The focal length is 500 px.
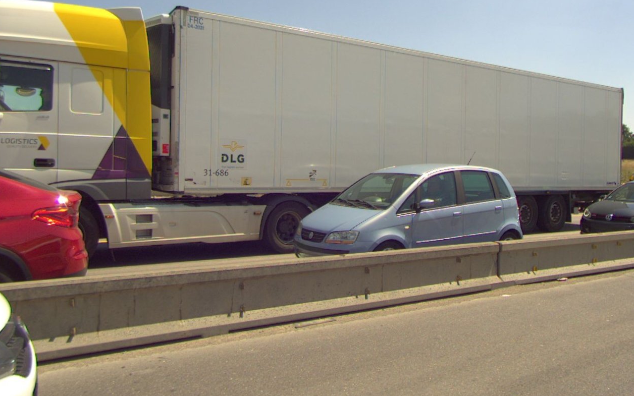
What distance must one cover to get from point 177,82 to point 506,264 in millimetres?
5754

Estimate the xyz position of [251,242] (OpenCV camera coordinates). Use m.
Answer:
(-1.28, 0.84, 9.69)

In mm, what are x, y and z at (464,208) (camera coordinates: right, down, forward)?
(2202, 140, 7512)

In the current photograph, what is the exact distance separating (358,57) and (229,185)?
12.0 ft

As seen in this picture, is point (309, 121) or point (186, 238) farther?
point (309, 121)

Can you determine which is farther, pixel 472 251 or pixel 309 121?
pixel 309 121

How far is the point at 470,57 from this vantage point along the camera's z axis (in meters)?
11.6

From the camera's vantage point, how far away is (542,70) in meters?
13.0

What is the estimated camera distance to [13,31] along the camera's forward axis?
670 cm

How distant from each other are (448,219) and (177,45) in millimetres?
5101

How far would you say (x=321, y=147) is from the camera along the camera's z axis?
9.43 meters

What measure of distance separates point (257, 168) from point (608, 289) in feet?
18.1

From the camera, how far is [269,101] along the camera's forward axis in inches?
346

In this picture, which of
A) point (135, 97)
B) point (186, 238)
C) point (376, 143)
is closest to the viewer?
point (135, 97)

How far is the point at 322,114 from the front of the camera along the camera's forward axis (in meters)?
9.42

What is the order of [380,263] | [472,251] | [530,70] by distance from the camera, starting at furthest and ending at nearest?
1. [530,70]
2. [472,251]
3. [380,263]

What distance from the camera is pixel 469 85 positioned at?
11563mm

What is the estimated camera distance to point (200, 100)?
806 cm

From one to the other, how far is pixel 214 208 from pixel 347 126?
3074mm

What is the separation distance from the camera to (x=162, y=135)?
814 cm

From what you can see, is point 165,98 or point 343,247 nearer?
point 343,247

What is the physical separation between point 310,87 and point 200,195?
280 cm

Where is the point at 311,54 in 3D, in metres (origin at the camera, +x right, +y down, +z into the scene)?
(-0.11, -2.59, 9.19)
